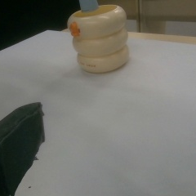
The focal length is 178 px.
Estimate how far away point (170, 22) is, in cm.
164.7
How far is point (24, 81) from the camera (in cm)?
35.2
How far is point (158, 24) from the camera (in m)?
1.721
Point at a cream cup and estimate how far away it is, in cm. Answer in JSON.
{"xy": [101, 38], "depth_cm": 28.9}
